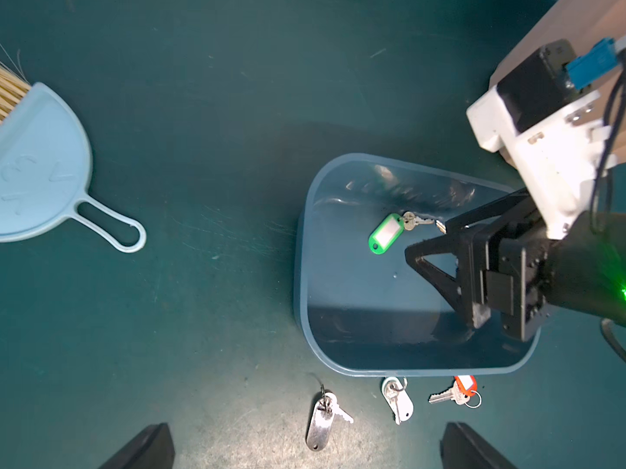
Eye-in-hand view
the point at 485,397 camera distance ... 32.2 centimetres
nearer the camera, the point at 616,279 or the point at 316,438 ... the point at 616,279
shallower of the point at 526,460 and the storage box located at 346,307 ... the storage box located at 346,307
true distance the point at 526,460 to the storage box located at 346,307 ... 29.2 centimetres
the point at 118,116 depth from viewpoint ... 24.6 centimetres
